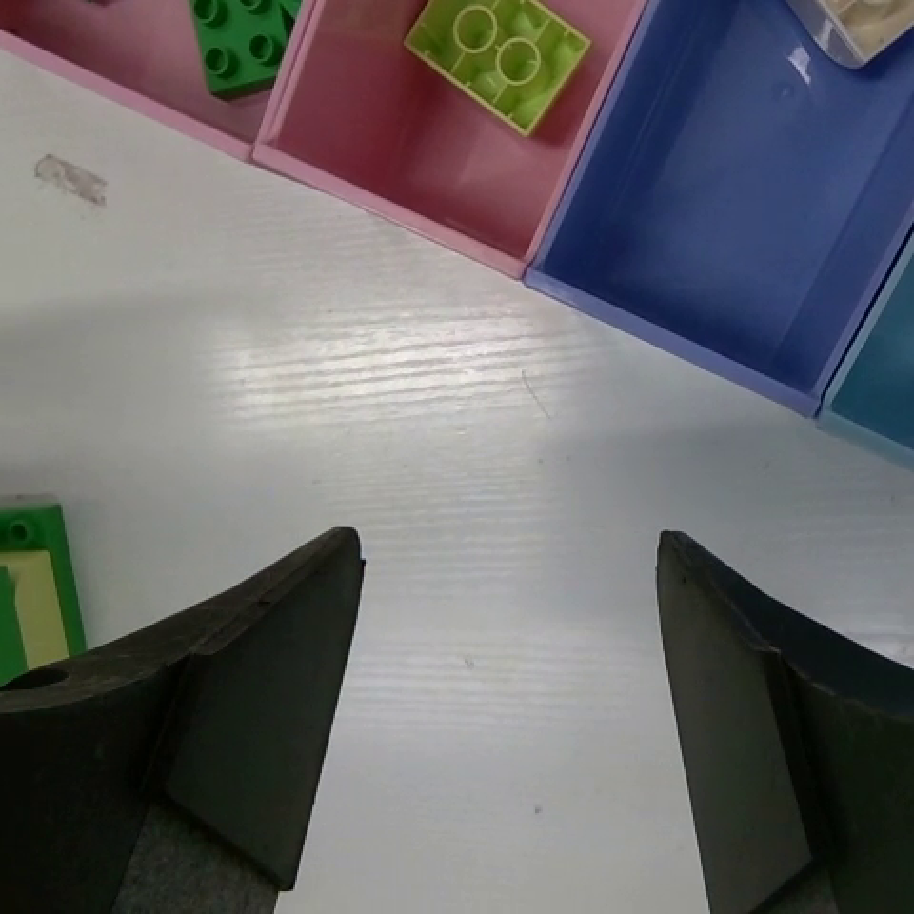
Query: Measure how far the dark blue bin @ (753, 181) is from the gripper's fingertips. Use cm. Tell me briefly.
Result: approx 14.9 cm
Query: How far forward of the tool tip is the small green brick @ (29, 528), along the tool axis? Use cm. Tell me briefly.
Result: 7.7 cm ahead.
Query: Is the pink bin @ (368, 124) less than 33 cm from the gripper's fingertips?
Result: Yes.
Query: What's the lateral misalignment of the small green brick @ (29, 528) relative to the jaws? Use cm. Tell me briefly.
Result: About 18.8 cm to the left, I think.
